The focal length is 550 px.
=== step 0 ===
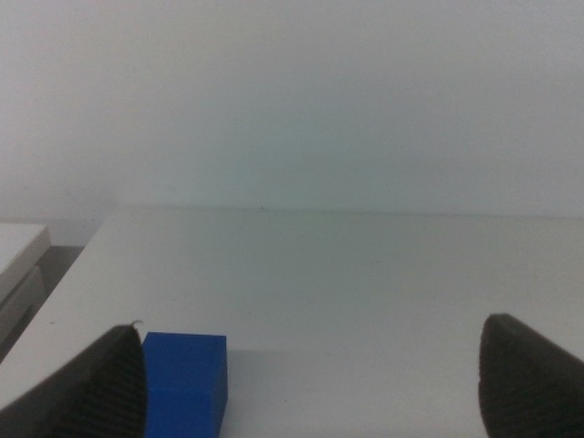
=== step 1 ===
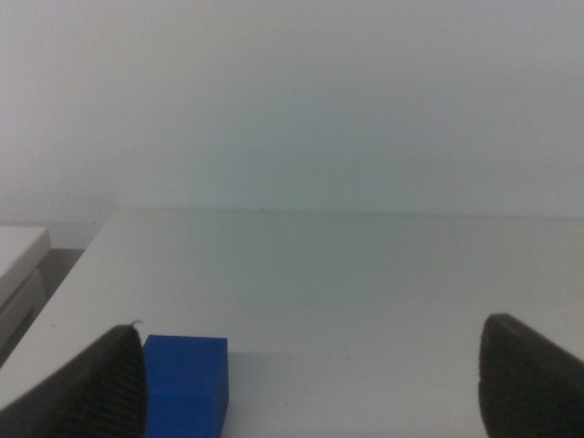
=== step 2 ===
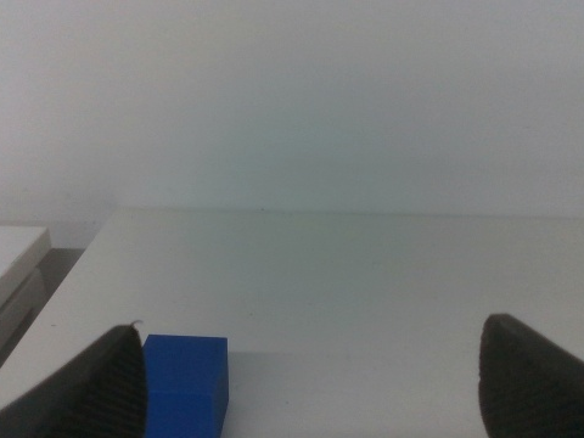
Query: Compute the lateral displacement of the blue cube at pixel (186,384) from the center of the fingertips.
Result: left 6.4 cm
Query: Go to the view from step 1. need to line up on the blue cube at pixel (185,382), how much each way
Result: left 6.5 cm / down 12.5 cm
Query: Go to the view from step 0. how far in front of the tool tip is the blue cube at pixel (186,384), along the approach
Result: 15.5 cm
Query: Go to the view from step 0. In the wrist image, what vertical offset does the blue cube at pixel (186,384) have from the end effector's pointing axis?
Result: down 12.4 cm
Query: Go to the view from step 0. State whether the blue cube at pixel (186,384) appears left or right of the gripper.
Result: left
